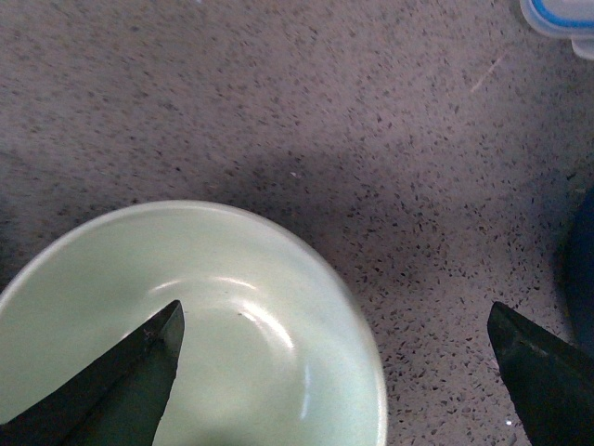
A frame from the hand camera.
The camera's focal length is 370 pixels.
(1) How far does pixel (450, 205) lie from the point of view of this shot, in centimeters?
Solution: 17.2 cm
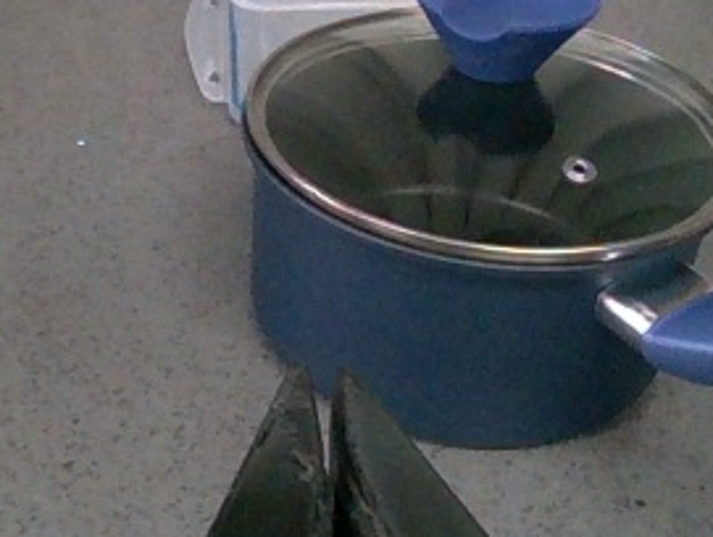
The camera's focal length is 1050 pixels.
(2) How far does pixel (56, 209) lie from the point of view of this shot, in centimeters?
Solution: 45.7 cm
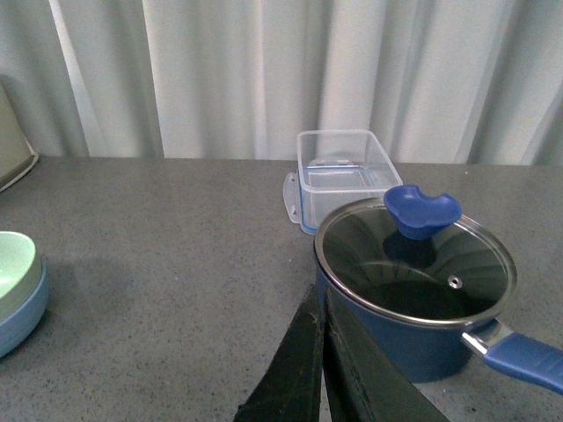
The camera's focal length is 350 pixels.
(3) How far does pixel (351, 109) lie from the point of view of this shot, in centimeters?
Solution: 61.4 cm
